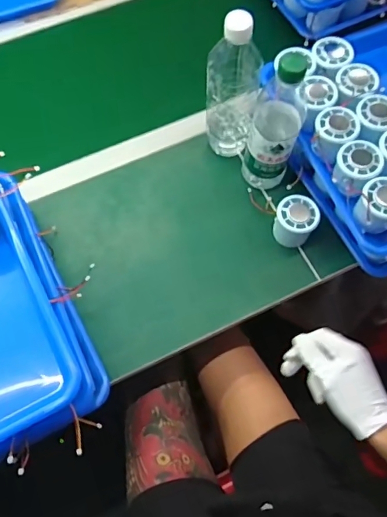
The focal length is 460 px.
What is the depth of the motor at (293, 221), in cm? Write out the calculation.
Edge pixels: (296, 194), (296, 247)
Actual span ≈ 7.4 cm
Span in pixels = 247 − 194 = 53 px
Distance = focal length × actual span ÷ span in pixels = 460 × 7.4 ÷ 53 = 64.2 cm
